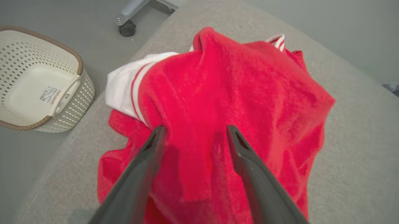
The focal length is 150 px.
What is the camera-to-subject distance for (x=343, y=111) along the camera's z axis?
0.210m

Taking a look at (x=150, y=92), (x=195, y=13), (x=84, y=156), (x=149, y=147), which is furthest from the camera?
(x=195, y=13)

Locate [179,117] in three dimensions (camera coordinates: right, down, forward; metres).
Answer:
(-0.015, -0.001, 0.118)

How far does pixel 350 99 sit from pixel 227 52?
0.232 meters

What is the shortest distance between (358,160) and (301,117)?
14.3 centimetres

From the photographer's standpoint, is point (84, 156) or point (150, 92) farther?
point (84, 156)

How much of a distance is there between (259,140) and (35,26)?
0.892 m

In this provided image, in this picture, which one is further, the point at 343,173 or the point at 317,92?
the point at 343,173

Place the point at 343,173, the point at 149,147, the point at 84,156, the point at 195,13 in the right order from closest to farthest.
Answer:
the point at 149,147
the point at 84,156
the point at 343,173
the point at 195,13

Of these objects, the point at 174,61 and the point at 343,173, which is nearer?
the point at 174,61

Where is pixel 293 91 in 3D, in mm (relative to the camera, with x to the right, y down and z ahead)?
(80, -24, 128)

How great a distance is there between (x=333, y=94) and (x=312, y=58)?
6.6 cm

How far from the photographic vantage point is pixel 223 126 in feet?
0.415

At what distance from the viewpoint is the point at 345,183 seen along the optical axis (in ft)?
0.567

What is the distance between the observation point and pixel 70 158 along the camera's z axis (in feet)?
0.468

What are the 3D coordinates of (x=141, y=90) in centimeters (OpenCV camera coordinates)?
(-4.5, -2.3, 11.9)

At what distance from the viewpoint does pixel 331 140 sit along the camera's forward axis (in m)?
0.188

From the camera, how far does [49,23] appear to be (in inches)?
22.18

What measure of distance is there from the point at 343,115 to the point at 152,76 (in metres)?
0.257

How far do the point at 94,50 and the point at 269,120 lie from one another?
0.694m

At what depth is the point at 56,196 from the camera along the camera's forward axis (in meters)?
0.133

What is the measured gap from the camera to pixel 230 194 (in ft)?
0.388

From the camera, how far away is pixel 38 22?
0.555 metres
